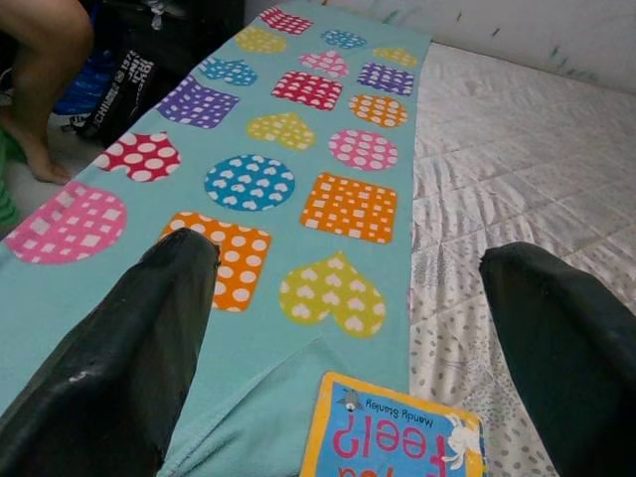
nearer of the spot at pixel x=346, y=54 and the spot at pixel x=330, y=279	the spot at pixel x=330, y=279
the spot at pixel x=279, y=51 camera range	96.7 cm
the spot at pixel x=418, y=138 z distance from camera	80.2 cm
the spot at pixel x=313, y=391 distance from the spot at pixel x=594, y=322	35.7 cm
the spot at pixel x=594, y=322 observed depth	6.5 cm
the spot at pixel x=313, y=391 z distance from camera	39.2 cm
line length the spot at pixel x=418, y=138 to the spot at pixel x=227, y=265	49.4 cm
